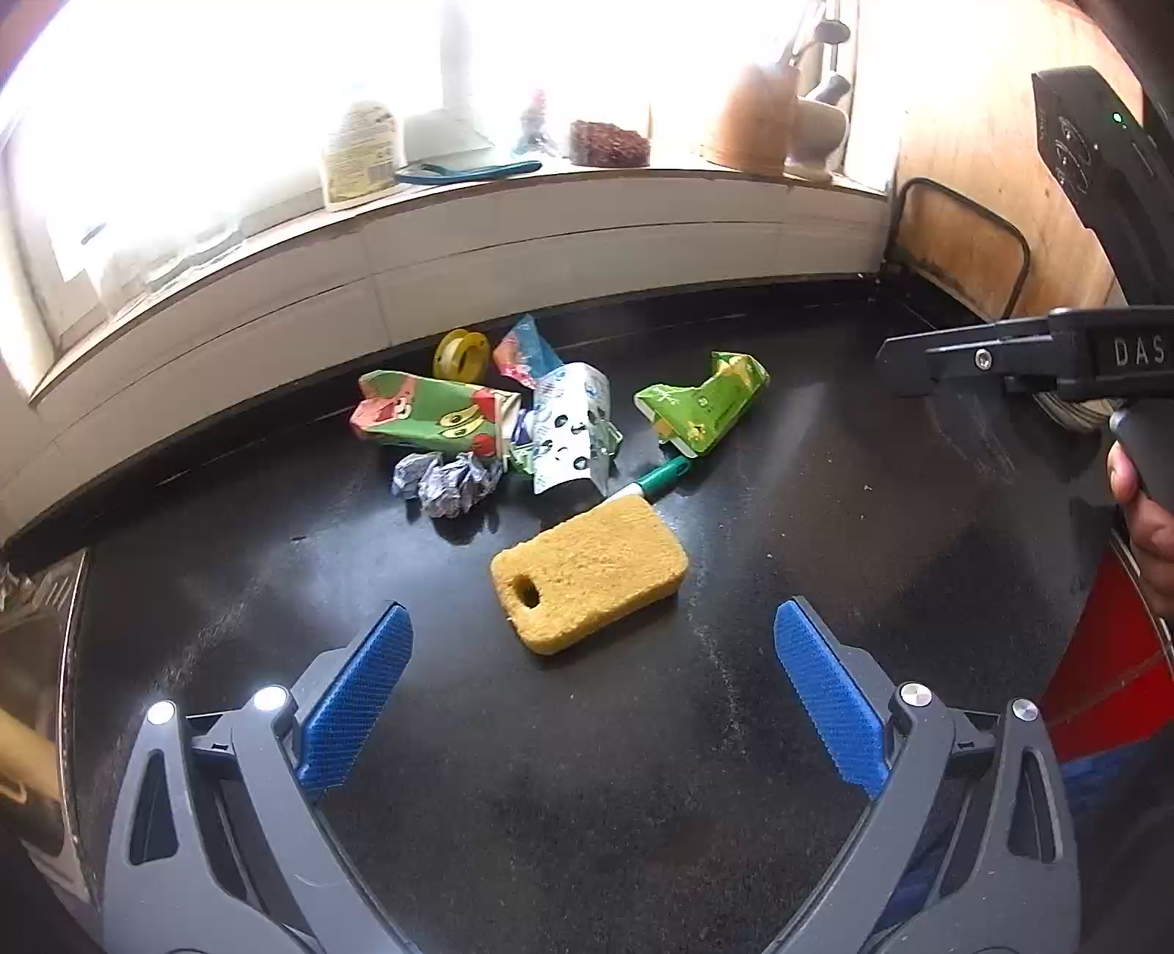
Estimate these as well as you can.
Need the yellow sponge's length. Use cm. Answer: 10.5cm.
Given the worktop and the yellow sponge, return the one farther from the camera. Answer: The worktop is the farther one.
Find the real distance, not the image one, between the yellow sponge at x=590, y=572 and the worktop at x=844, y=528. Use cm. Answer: ~19.6cm
